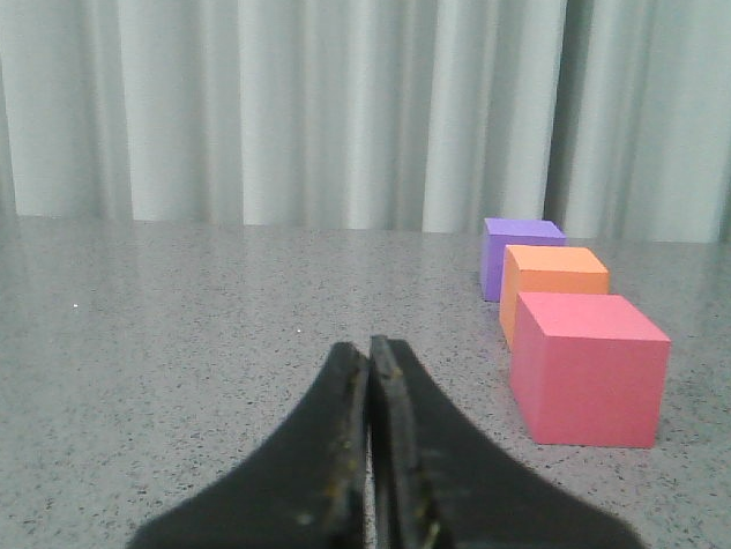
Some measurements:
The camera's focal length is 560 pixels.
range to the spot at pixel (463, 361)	381 mm
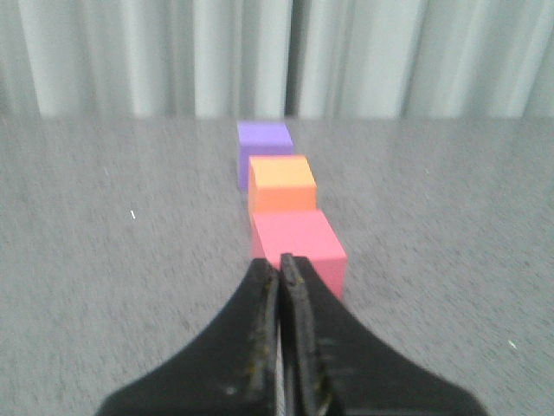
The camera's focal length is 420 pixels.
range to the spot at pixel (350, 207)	485 mm
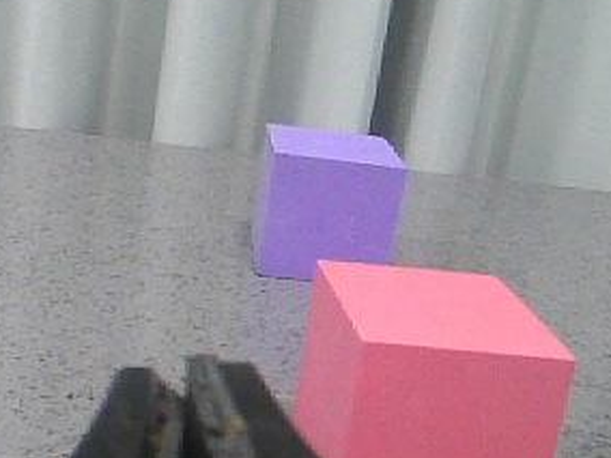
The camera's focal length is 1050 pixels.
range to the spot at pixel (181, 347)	406 mm
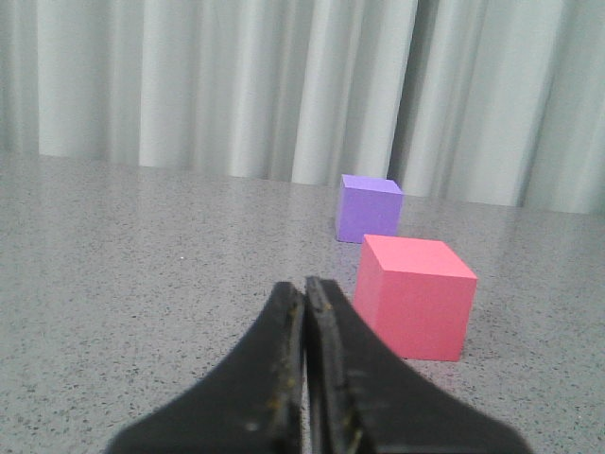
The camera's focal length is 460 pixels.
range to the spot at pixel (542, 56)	673 mm
